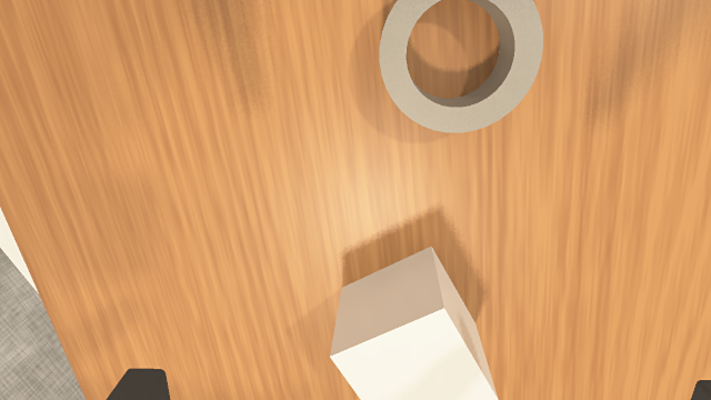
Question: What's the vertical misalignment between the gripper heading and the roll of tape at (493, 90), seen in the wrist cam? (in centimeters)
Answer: 5 centimeters up.

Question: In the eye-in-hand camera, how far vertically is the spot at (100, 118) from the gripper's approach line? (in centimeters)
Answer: 4 centimeters up.

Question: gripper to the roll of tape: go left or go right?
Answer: Right.

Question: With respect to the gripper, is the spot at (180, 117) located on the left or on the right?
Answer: Left.

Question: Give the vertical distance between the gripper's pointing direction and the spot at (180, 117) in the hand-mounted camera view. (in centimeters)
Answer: 4 centimeters up.

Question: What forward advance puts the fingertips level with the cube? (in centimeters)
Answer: 5 centimeters.

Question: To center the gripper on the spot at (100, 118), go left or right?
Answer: Left.

